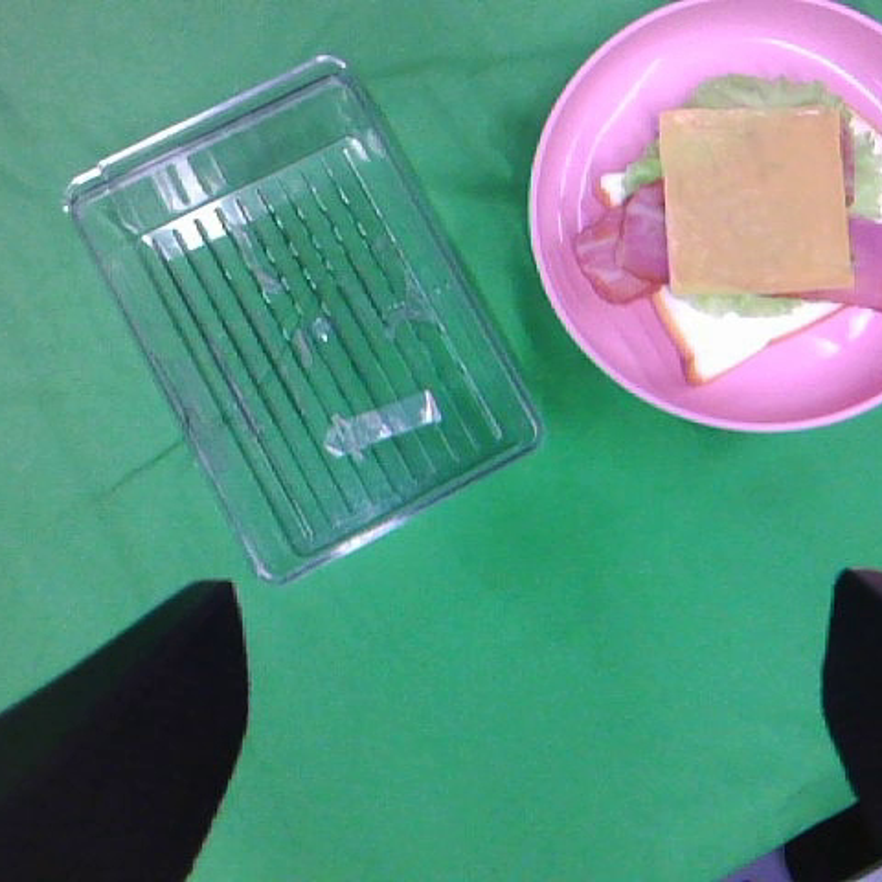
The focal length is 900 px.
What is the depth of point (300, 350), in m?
0.429
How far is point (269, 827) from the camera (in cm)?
40.6
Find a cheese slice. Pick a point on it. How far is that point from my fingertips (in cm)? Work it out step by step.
Where the fingertips would meet: pixel (532, 638), depth ≈ 12.1 cm
Cheese slice: pixel (754, 192), depth ≈ 41.0 cm
Forward = object depth − fingertip depth = 41.0 − 12.1 = 28.9 cm
Right of the fingertips ≈ 10.0 cm
Down from the fingertips ≈ -12.6 cm
Distance = √(forward² + right² + down²) = √(28.9² + 10.0² + (-12.6)²) = 33.1 cm
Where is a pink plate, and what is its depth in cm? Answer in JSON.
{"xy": [844, 366], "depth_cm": 42.8}
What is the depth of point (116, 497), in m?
0.420
